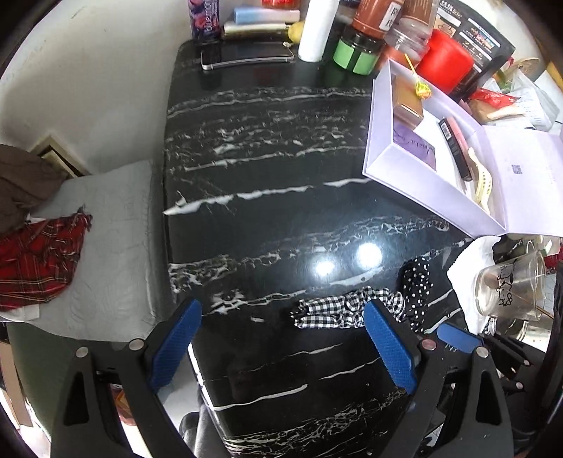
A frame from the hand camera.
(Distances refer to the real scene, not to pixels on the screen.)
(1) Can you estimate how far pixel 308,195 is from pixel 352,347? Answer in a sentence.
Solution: From pixel 352,347 to pixel 308,195 it is 14.7 cm.
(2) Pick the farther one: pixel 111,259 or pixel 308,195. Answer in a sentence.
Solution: Between pixel 111,259 and pixel 308,195, the greater distance from the camera belongs to pixel 111,259.
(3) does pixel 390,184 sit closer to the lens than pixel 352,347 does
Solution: nope
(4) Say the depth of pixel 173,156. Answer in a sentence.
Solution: Pixel 173,156 lies at roughly 19.3 cm from the camera.
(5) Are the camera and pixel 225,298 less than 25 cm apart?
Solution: yep
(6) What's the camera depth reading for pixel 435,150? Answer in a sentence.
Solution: Relative to the camera, pixel 435,150 sits at a depth of 24.4 cm.
